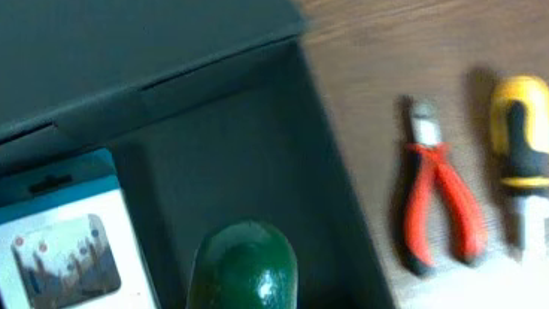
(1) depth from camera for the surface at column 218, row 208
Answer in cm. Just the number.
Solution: 28.8
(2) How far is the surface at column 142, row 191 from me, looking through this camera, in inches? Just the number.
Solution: 11.1
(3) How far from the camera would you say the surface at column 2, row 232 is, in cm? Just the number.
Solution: 24.0
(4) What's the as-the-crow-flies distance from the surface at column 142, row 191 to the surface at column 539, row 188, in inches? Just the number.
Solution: 9.6
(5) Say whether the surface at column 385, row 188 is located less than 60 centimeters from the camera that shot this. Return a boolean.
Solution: True
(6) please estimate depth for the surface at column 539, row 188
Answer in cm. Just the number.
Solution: 30.6
